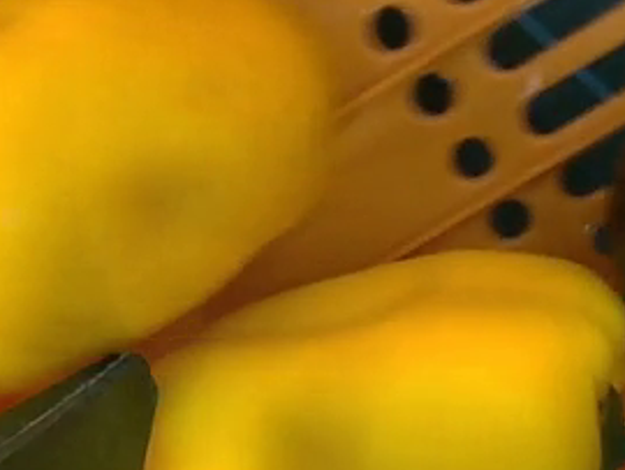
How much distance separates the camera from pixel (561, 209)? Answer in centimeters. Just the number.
18.9
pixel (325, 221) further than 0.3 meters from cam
No.
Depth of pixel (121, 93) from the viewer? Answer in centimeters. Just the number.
13.9
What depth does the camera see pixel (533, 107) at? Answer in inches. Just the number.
7.3
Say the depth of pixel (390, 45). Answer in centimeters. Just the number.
18.3
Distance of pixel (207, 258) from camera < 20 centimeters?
Yes.
